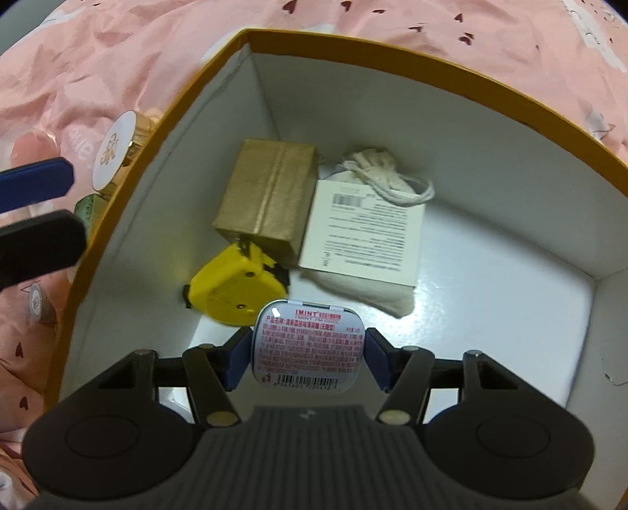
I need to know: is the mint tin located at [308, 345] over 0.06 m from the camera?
yes
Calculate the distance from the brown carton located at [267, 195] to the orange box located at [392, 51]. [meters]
0.094 m
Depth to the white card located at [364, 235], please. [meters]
0.169 m
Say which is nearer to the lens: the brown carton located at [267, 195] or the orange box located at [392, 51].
the orange box
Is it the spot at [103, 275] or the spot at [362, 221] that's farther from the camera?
the spot at [362, 221]
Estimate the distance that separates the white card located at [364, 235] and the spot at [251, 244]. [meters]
0.065 m
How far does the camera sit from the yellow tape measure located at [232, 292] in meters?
0.155 m
